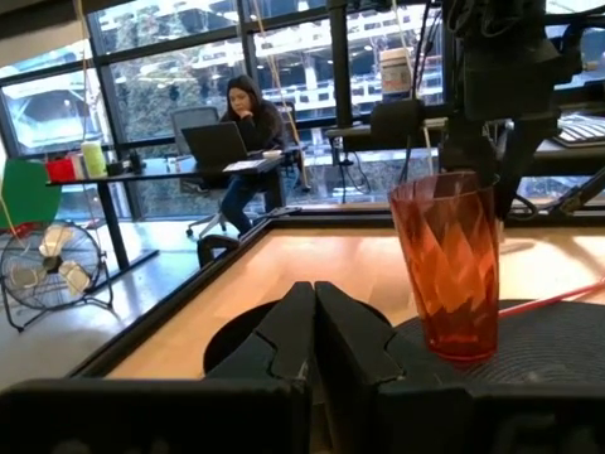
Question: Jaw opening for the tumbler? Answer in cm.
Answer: Approx. 7.3 centimetres

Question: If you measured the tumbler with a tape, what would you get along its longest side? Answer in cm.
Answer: Approx. 17.0 centimetres

